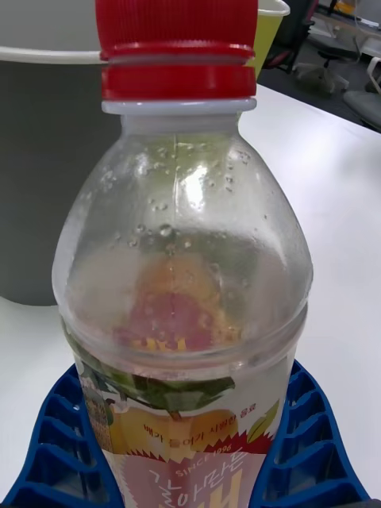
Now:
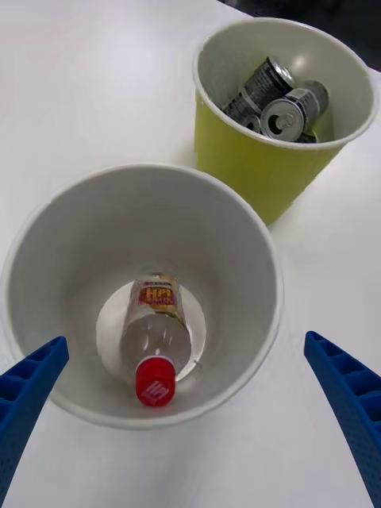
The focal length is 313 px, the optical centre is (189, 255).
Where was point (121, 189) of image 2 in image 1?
out of view
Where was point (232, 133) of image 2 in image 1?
out of view
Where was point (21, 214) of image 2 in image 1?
out of view
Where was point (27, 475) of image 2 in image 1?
out of view
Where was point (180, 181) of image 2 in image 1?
out of view
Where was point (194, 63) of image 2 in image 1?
out of view
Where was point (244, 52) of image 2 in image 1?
out of view
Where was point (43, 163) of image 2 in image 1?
out of view
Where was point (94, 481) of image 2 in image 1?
out of view
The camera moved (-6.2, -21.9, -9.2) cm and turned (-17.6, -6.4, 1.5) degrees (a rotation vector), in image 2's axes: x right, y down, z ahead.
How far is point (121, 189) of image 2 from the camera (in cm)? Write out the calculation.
Same point in image 1: out of view, so can't triangulate
Depth by eye ≈ 28.6 cm
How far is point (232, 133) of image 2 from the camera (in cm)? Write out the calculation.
Same point in image 1: out of view, so can't triangulate
Depth by eye ≈ 31.3 cm
